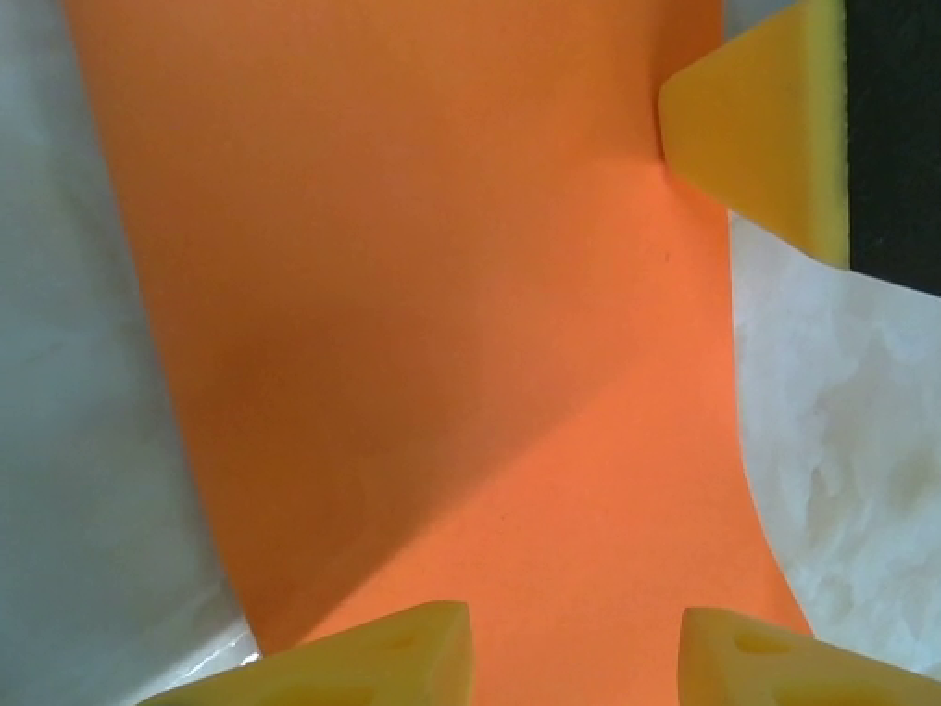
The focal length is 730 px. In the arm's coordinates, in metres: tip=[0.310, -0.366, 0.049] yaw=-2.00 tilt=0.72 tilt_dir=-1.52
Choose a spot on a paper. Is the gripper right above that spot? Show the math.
Paper: at (438, 293)
Where the gripper would land: (457, 559)
Gap right in the image ≈ -0.003 m
Gap up in the image ≈ 0.044 m
Image right, in the arm's axes = (cos(yaw), sin(yaw)) = (cos(-2.00), sin(-2.00)) = (-0.416, -0.909)
Image up, in the arm's axes = (-sin(yaw), cos(yaw)) = (0.909, -0.416)
Move = gap right · image right + gap up · image up = -0.003 · (-0.416, -0.909) + 0.044 · (0.909, -0.416) = (0.041, -0.016) m
New position = tip + move = (0.310, -0.366) + (0.041, -0.016) = (0.351, -0.382) m
Length of the move = √(0.041² + (-0.016)²) = 0.044 m
Lined up (within 0.02 m)? 0.044 ≥ 0.02, so no
